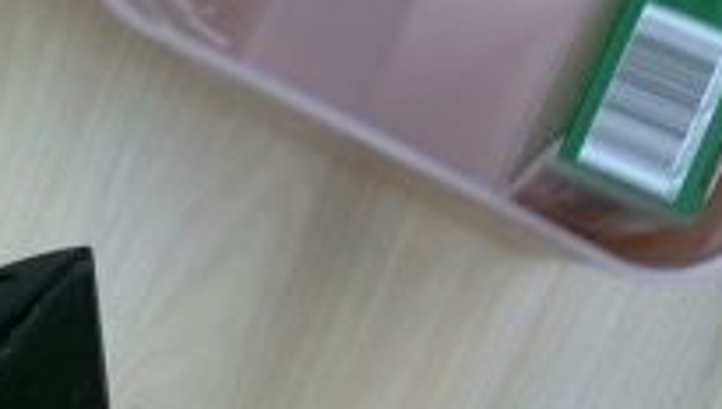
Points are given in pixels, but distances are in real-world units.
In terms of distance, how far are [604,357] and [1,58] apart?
0.251 metres

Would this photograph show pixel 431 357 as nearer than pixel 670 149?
No

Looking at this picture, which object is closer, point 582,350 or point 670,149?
point 670,149

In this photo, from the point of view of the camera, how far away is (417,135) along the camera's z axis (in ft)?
0.932

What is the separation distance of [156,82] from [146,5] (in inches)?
4.42

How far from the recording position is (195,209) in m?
0.287

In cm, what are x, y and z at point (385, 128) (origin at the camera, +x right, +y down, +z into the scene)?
(0.9, -2.8, 28.4)

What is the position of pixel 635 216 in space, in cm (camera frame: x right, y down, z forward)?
(5.4, 0.2, 14.7)

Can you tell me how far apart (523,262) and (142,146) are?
0.148 meters

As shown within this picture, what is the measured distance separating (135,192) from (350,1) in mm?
107

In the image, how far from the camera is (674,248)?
158mm

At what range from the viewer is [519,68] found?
0.933 ft

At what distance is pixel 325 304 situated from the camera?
28.3 cm

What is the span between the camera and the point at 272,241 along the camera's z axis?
0.936ft

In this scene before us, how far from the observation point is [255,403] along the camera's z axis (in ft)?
0.926

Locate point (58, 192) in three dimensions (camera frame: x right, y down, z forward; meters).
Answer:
(-0.113, -0.004, 0.290)

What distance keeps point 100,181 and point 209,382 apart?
0.280 ft

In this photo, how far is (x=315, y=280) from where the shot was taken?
0.284 meters

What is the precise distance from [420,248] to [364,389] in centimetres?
5.6

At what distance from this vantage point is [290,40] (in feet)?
0.946
